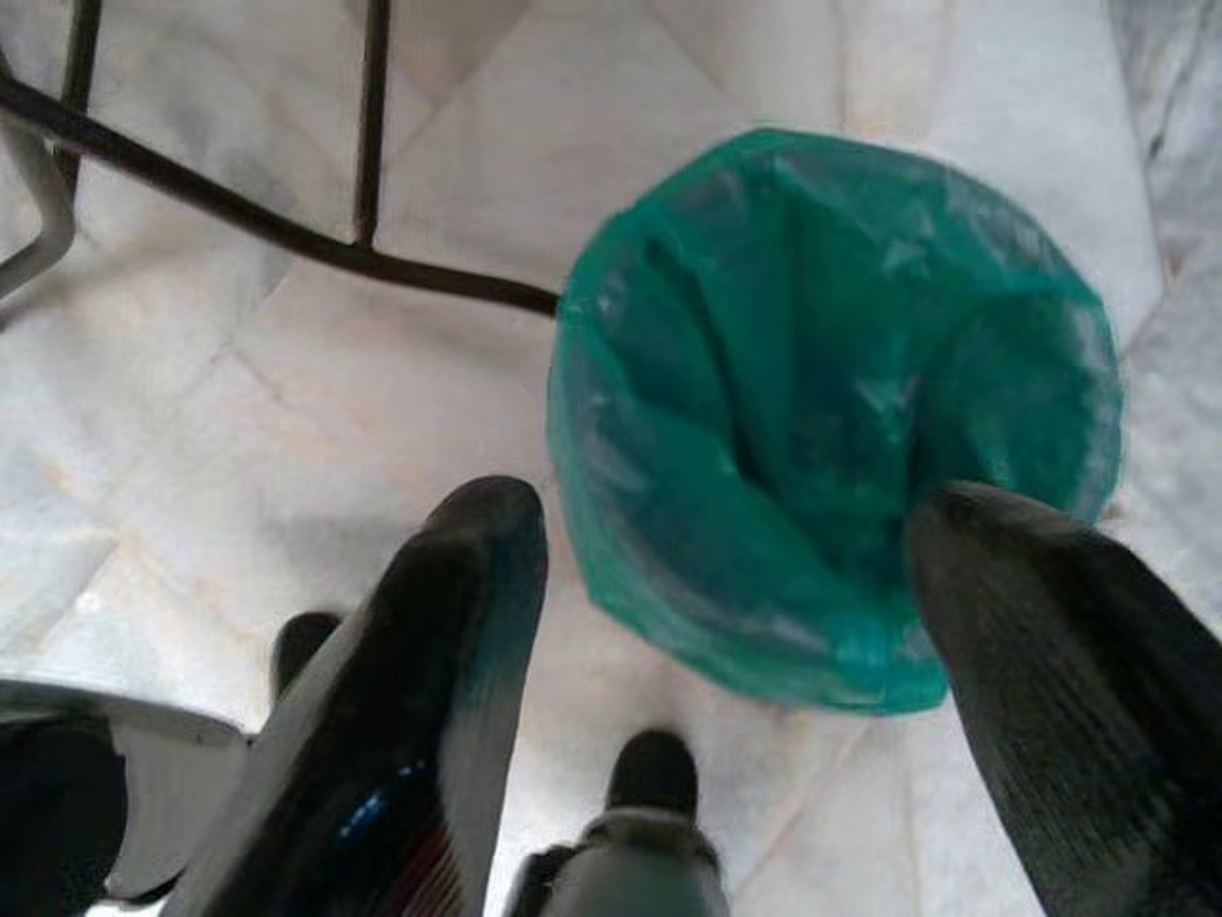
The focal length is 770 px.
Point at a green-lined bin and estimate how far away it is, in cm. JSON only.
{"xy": [821, 419], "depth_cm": 58.2}
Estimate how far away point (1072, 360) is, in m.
0.38
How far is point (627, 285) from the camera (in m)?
0.40
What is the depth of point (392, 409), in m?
0.68
